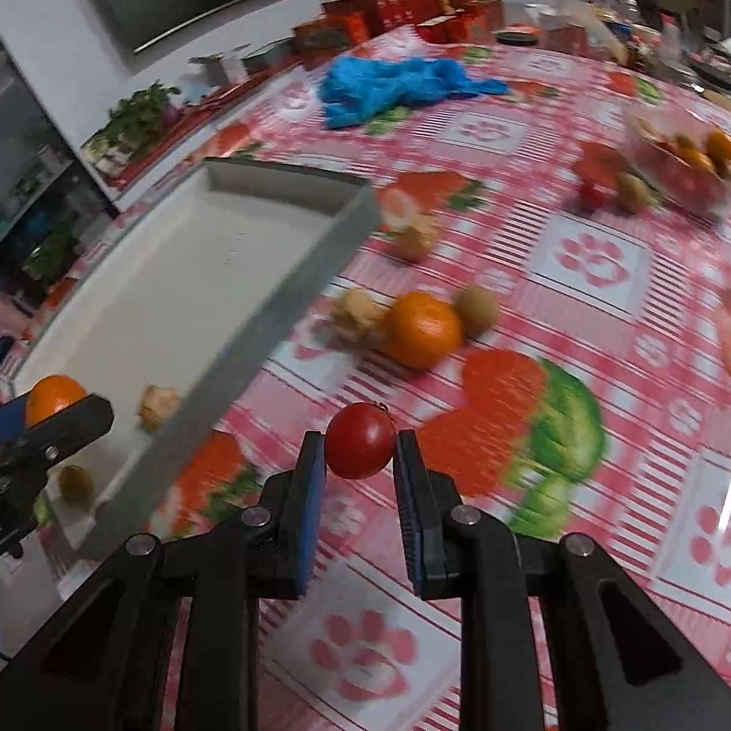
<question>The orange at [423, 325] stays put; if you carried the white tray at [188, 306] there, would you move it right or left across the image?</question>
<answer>right</answer>
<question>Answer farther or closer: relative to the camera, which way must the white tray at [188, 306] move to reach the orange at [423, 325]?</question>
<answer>closer</answer>
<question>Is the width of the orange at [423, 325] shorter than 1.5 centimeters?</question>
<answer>nope</answer>
